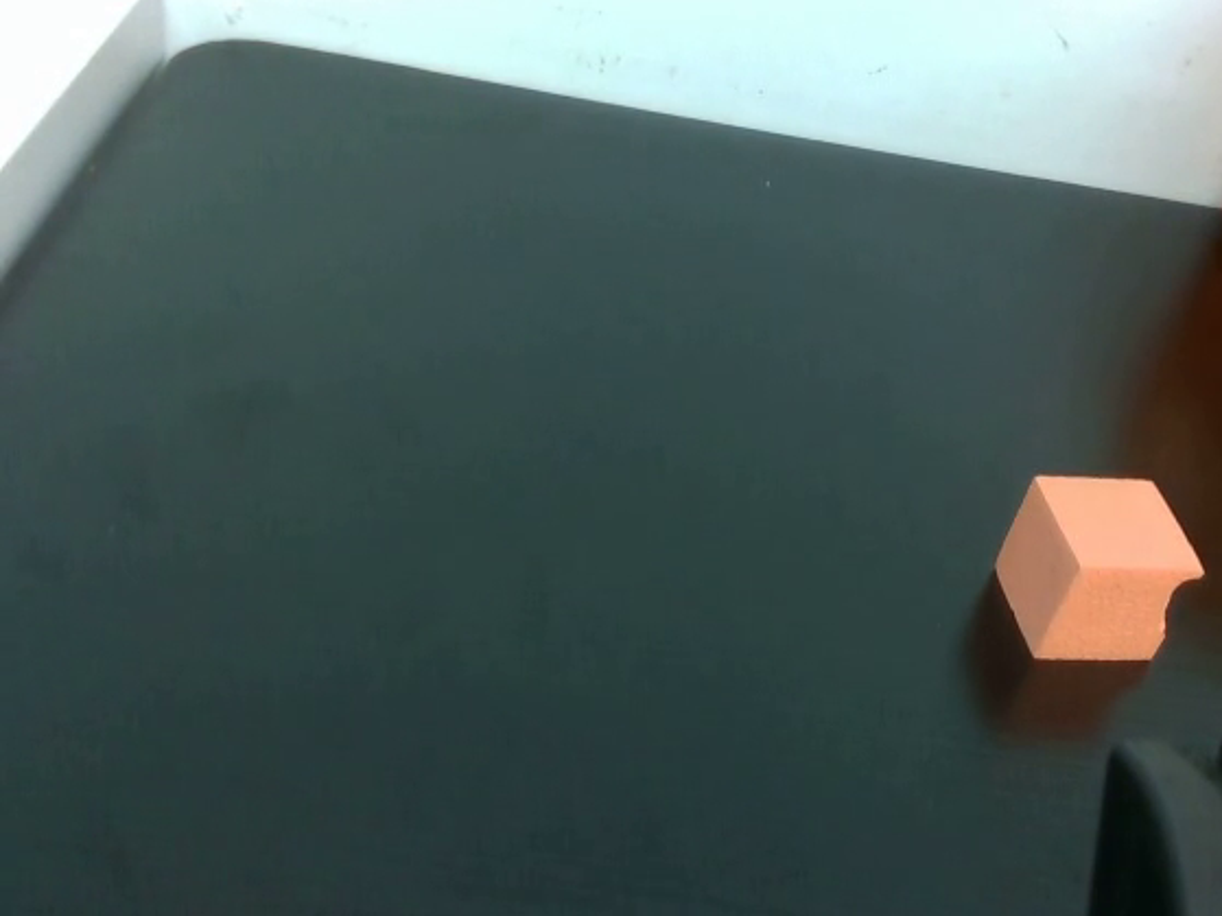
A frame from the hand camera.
[request] Width of the orange cube please.
[reply] 0.060 metres
[request] please estimate depth for the orange cube
[reply] Depth: 0.365 metres.
